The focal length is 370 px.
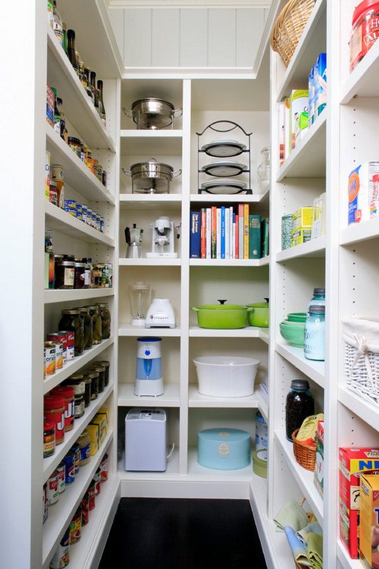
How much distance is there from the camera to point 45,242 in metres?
1.16

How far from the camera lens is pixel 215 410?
241 cm

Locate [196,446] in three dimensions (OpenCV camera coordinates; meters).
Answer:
(0.05, 1.05, 2.41)

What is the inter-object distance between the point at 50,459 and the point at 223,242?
1418 mm

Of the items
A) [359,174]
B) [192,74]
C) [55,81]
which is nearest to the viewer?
[359,174]

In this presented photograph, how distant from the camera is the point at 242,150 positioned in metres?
2.12

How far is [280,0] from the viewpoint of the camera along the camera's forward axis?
1.48 m

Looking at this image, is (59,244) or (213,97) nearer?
(59,244)

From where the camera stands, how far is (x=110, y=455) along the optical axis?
6.82 ft

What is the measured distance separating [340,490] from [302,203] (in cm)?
114

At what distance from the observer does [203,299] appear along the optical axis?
2443 mm

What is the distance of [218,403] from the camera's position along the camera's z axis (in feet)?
6.79

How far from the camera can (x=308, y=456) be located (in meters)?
1.23

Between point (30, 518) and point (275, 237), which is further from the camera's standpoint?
point (275, 237)

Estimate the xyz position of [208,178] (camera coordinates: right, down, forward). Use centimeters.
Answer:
(12, -69, 243)

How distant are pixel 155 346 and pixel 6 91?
1490 millimetres

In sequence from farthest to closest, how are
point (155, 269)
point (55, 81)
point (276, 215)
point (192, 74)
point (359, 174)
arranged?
point (155, 269)
point (192, 74)
point (276, 215)
point (55, 81)
point (359, 174)

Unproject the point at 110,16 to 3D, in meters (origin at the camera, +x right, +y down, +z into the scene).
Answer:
(-0.47, -1.60, 2.22)

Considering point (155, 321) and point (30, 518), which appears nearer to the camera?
point (30, 518)

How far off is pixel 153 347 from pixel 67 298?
96cm

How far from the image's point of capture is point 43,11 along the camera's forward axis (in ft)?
3.29

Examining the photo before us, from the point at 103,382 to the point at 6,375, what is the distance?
0.99 meters

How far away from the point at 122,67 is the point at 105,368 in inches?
63.6
